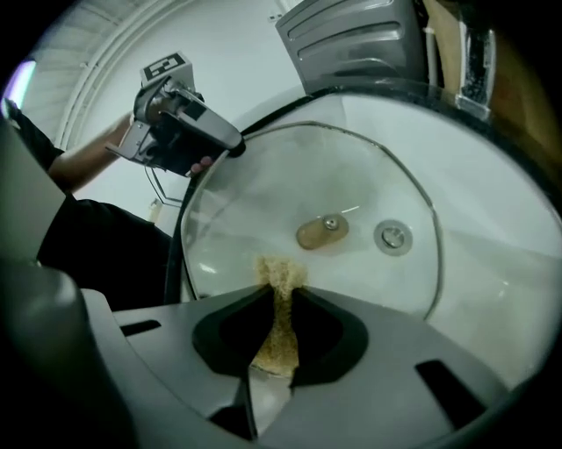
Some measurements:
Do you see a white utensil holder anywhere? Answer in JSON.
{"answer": false}
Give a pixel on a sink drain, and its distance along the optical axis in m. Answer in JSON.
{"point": [393, 236], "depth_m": 0.164}
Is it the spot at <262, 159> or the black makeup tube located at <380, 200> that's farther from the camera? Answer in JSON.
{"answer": null}
